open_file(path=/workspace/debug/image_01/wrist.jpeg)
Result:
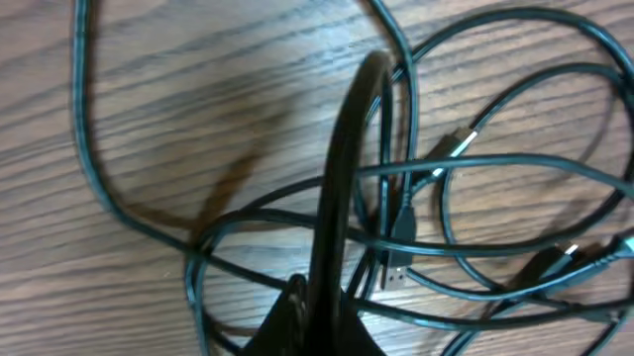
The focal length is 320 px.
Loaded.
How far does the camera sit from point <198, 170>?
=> 0.150 m
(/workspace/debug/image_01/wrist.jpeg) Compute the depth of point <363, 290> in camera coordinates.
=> 0.172 m
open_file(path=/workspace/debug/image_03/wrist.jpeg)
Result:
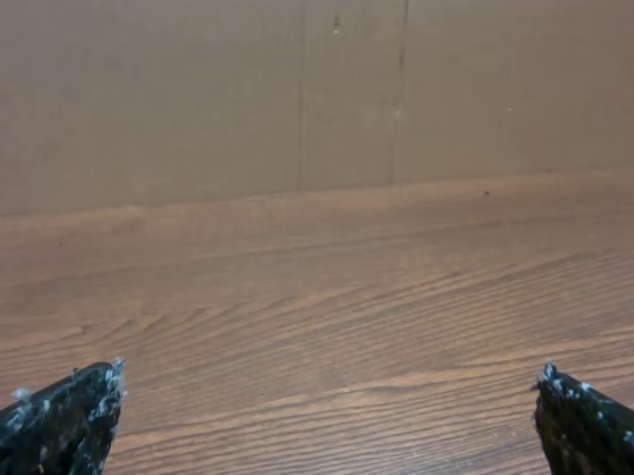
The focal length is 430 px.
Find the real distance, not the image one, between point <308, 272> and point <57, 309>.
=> 0.236 m
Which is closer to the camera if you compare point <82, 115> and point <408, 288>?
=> Point <408, 288>
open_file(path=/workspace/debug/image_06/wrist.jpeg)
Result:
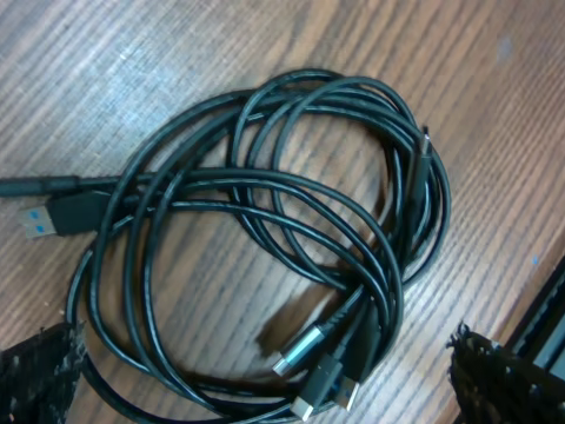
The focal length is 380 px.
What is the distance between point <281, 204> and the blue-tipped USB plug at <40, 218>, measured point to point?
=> 0.104 m
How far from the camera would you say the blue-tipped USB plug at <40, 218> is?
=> 0.154 m
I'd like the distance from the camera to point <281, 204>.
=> 0.183 m
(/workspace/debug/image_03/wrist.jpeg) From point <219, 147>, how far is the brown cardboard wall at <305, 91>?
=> 0.140 m
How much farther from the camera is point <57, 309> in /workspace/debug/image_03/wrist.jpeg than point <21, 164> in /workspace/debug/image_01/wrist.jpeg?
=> 0.258 m
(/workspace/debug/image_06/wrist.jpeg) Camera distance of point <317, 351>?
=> 0.184 m
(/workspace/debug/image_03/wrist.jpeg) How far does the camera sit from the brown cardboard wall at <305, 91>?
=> 0.589 m
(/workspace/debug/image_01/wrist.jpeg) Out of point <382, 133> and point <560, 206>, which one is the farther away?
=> Point <560, 206>
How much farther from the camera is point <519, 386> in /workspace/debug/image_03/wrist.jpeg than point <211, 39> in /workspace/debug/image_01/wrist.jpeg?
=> 0.182 m
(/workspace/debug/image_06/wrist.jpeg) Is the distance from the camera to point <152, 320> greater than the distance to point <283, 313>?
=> No
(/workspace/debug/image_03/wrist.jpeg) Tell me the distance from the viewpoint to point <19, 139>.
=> 0.530 m
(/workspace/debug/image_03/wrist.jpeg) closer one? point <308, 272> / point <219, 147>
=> Point <308, 272>
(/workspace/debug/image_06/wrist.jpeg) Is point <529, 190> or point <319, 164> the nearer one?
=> Point <319, 164>
